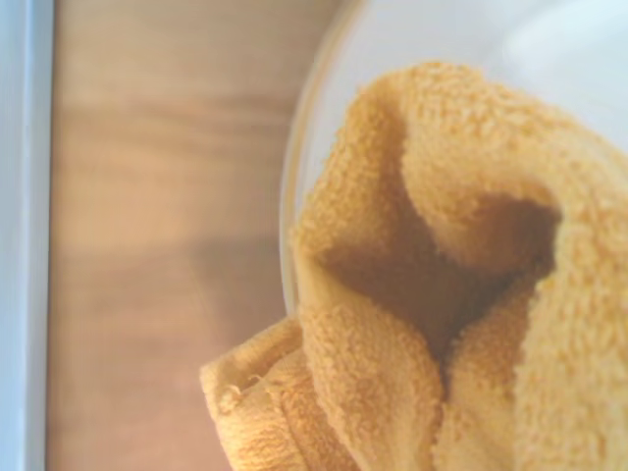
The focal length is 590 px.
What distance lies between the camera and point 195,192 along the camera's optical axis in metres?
0.205

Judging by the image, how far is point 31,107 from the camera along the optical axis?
208 mm

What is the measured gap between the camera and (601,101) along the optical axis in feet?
0.679

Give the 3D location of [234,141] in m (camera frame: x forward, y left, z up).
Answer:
(0.207, 0.031, 0.034)

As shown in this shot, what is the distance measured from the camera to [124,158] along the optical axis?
8.13 inches

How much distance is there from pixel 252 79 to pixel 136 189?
0.184 ft

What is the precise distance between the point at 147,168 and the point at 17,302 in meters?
0.062

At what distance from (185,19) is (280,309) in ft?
0.361

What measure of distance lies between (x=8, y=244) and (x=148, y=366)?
64 millimetres

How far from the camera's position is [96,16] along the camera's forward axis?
0.214 m

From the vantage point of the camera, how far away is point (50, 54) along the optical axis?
21.2cm

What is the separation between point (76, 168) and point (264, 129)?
0.067m

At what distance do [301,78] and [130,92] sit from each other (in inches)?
2.41

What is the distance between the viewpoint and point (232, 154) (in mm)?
206

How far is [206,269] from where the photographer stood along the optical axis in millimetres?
201

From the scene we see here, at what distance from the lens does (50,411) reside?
0.195 metres

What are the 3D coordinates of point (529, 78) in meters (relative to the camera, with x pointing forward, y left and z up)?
(0.207, -0.072, 0.056)

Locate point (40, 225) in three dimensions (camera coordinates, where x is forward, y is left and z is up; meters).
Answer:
(0.203, 0.096, 0.005)
